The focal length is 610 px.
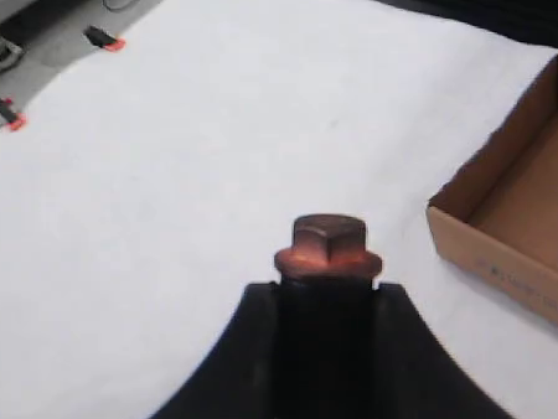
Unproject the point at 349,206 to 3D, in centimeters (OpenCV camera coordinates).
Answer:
(5.1, -0.2, 43.5)

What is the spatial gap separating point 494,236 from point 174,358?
22.3 centimetres

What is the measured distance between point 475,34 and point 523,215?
193 millimetres

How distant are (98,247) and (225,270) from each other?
122mm

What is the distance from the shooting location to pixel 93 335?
44.9cm

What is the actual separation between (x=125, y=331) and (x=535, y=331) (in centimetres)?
27.1

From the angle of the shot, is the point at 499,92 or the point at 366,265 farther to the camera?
the point at 499,92

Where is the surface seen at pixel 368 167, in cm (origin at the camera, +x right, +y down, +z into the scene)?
(6.8, -3.1, 44.9)

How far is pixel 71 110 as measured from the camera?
0.632 m

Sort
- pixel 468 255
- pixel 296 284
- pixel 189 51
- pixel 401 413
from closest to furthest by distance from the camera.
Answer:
1. pixel 401 413
2. pixel 296 284
3. pixel 468 255
4. pixel 189 51

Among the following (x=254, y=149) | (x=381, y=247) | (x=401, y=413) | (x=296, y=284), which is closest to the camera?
(x=401, y=413)

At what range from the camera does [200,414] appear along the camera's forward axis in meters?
0.081

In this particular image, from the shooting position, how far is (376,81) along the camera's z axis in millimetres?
505

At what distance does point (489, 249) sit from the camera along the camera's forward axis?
323mm

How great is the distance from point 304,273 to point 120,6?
2566 millimetres

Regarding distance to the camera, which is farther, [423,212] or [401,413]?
[423,212]

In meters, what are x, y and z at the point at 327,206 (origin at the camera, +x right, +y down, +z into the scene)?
(0.036, -0.002, 0.442)

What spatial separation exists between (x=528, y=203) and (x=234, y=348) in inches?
13.05

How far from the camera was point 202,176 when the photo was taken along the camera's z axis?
0.507 metres

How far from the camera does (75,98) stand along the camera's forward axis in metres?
0.645

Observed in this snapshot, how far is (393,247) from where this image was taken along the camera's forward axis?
40.1cm

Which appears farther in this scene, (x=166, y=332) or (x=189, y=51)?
(x=189, y=51)

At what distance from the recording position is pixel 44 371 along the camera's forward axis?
0.446 metres
